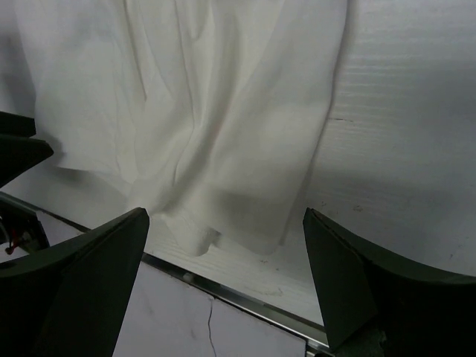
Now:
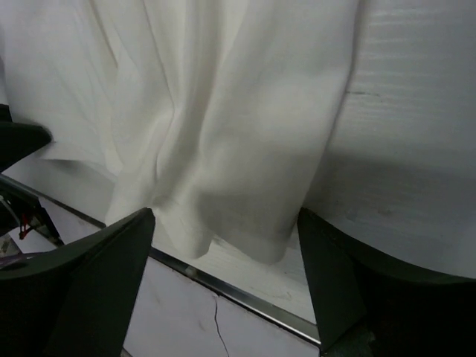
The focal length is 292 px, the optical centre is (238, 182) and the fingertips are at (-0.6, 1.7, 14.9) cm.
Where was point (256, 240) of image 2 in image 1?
[255, 238]
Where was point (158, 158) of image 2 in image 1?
[178, 167]
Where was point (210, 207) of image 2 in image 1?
[215, 211]
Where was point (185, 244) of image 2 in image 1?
[190, 242]
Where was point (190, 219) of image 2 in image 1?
[196, 220]
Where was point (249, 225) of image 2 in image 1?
[249, 225]
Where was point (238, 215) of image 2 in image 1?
[239, 216]
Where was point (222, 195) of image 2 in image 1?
[226, 200]
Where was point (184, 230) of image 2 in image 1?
[190, 230]
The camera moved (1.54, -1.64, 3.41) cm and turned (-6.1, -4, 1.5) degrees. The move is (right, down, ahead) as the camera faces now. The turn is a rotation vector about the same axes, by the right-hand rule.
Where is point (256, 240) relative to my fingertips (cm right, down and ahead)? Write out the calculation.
Match in image 1: (255, 238)
Lens distortion: small
Without the rotation = (255, 238) rotated by (6.1, 4, -1.5) degrees = (276, 206)
Disparity in y = 206 − 240 = -34 px
Pixels from centre = 206 − 182 = 24 px
Depth = (focal length × move down − pixels from centre × move ahead) ÷ disparity = (292 × (-1.64) − 24 × 3.41) ÷ (-34) = (-478.88 − 81.84) ÷ (-34) = -560.72 ÷ (-34) = 16.5 cm
Right of the camera = (x − centre x) × depth ÷ focal length = (256 − 238) × 16.5 ÷ 292 = 1.0 cm
Down from the camera = (y − centre y) × depth ÷ focal length = (240 − 182) × 16.5 ÷ 292 = 3.3 cm
From the fingertips = (right, down, depth) − fingertips = (1.0, 3.3, 16.5) − (-0.6, 1.7, 14.9) = (1.6, 1.6, 1.6) cm
Between the fingers? no
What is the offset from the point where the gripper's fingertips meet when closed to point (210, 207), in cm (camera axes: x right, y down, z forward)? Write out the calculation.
Match in image 1: (215, 211)
Lens distortion: small
Without the rotation = (215, 211) rotated by (6.1, 4, -1.5) degrees = (236, 180)
Disparity in y = 180 − 207 = -27 px
Pixels from centre = 180 − 182 = -2 px
Depth = (focal length × move down − pixels from centre × move ahead) ÷ disparity = (292 × (-1.64) − (-2) × 3.41) ÷ (-27) = (-478.88 − (-6.82)) ÷ (-27) = -472.06 ÷ (-27) = 17.5 cm
Right of the camera = (x − centre x) × depth ÷ focal length = (210 − 238) × 17.5 ÷ 292 = -1.7 cm
Down from the camera = (y − centre y) × depth ÷ focal length = (207 − 182) × 17.5 ÷ 292 = 1.5 cm
From the fingertips = (right, down, depth) − fingertips = (-1.7, 1.5, 17.5) − (-0.6, 1.7, 14.9) = (-1.1, -0.2, 2.6) cm
Between the fingers? no
